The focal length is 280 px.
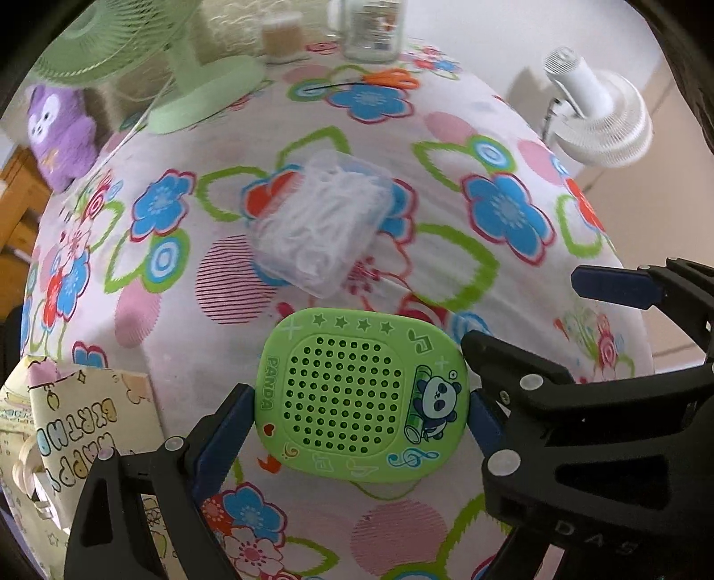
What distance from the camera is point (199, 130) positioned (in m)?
0.204

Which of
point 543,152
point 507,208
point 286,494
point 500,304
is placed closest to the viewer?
point 286,494

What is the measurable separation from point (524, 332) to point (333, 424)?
0.423 feet

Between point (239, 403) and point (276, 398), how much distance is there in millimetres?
17

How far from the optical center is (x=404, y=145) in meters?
0.192

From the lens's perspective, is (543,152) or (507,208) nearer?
(507,208)

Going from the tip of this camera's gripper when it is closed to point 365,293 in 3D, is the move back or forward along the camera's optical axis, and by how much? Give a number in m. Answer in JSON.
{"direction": "forward", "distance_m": 0.027}

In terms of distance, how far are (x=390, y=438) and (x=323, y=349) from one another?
0.046m

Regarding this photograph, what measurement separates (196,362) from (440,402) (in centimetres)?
13.9

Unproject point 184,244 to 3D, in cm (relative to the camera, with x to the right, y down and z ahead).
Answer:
(-12.8, -4.9, 16.6)

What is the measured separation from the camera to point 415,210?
17.3cm

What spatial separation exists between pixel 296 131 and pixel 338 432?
0.231 meters

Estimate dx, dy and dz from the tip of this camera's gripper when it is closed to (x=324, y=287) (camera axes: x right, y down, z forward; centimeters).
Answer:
(-2.0, -4.8, 2.1)

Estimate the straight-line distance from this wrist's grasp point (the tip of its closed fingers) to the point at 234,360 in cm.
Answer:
7.4

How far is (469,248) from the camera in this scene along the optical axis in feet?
0.546

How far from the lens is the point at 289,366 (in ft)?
0.364

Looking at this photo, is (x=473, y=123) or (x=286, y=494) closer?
(x=286, y=494)

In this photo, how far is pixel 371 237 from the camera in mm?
165

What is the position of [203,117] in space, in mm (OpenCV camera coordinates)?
(-173, -215, 209)

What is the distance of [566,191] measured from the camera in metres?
0.189

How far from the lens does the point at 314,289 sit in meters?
0.151

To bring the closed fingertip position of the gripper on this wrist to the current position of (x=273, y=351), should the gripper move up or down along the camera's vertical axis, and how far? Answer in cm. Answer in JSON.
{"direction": "up", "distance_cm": 1.8}

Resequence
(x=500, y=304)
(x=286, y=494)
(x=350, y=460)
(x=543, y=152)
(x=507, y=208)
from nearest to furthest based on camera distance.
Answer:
(x=350, y=460)
(x=286, y=494)
(x=500, y=304)
(x=507, y=208)
(x=543, y=152)

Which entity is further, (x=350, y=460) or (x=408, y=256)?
(x=408, y=256)

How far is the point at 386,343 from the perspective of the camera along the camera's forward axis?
0.373ft

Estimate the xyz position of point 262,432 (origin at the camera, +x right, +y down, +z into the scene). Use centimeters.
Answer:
(-4.1, 5.1, 10.2)

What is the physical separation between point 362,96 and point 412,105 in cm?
5.2
